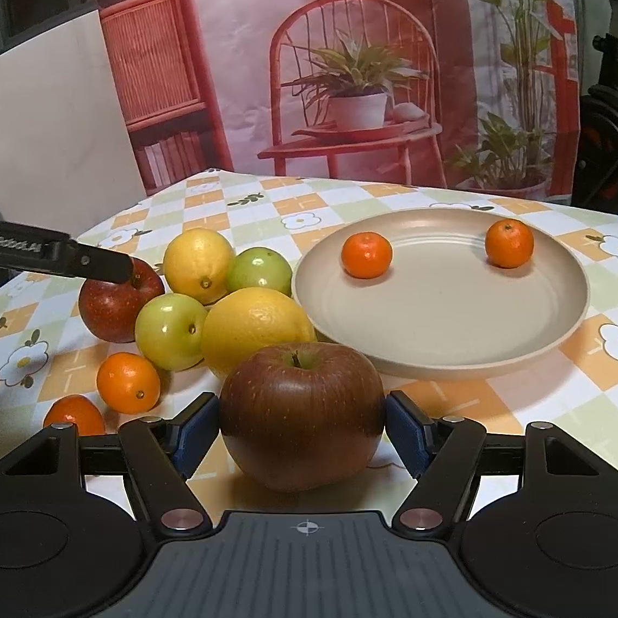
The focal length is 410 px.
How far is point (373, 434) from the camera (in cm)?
12.8
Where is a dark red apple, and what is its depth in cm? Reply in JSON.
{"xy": [303, 415], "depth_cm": 11.9}
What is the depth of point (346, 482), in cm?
16.6
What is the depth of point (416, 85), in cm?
84.9
